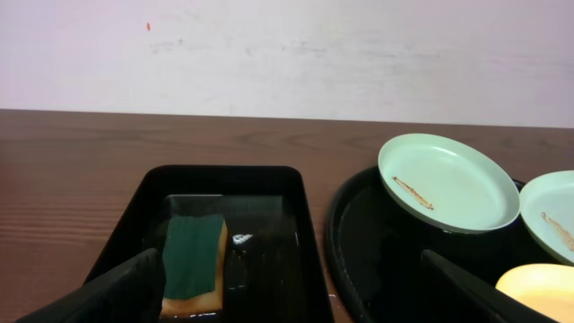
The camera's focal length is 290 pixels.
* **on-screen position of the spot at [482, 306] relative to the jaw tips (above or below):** below
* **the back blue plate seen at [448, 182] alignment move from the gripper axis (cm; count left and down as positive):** [-22.7, 13.5]
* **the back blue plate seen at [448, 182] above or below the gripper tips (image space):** above
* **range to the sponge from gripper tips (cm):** 18.8
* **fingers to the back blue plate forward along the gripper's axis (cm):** 28.7
